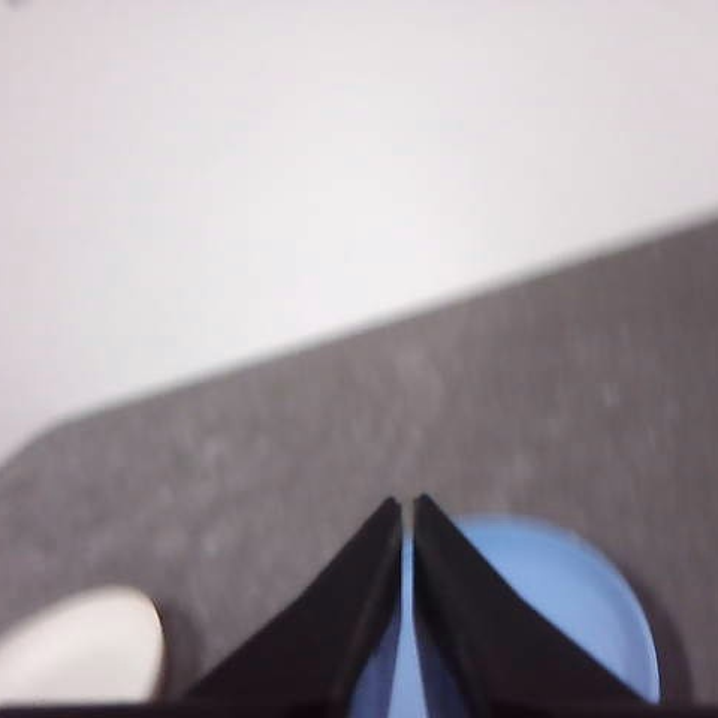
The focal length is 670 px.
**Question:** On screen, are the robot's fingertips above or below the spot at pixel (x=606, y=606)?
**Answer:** above

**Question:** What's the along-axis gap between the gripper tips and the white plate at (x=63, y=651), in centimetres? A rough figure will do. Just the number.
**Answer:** 25

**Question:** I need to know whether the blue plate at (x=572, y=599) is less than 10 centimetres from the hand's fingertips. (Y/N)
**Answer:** N

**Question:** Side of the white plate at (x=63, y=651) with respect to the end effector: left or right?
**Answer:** left

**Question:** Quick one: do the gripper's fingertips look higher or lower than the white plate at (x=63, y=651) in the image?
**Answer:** higher

